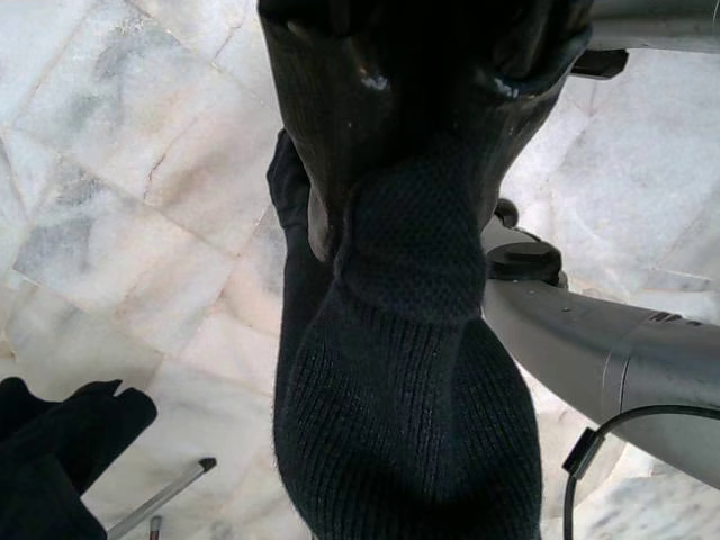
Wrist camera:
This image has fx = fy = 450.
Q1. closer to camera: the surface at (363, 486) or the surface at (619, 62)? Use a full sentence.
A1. Comparing how far the surface at (363, 486) and the surface at (619, 62) are from the camera, the nearer is the surface at (363, 486).

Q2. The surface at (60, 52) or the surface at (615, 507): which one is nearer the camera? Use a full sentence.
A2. For the surface at (60, 52) versus the surface at (615, 507), closer to the camera is the surface at (60, 52).

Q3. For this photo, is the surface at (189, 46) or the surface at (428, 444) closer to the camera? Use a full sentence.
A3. Weighing the surface at (189, 46) against the surface at (428, 444) for camera distance, the nearer is the surface at (428, 444).

